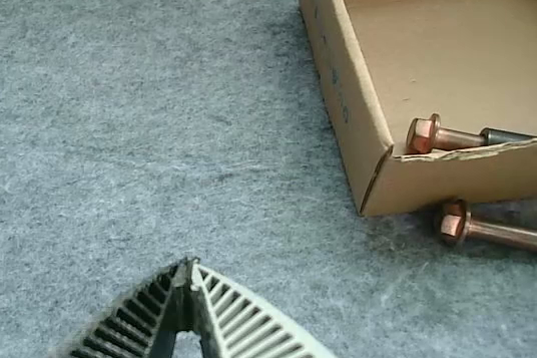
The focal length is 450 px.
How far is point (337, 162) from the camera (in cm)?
21.9
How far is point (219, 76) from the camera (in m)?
0.26
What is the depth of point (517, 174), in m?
0.18
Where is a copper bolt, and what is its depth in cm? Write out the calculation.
Position in the image: (458, 225)
Opposite edges: (438, 220), (527, 228)
Size in pixels = sqrt((527 - 438)**2 + (228 - 220)**2) = 89 px
Actual size ~ 3.6 cm
Depth = focal length * actual size / size in pixels = 450 * 3.6 / 89 = 18.2 cm
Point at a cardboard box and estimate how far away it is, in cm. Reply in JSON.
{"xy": [415, 39], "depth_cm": 25.1}
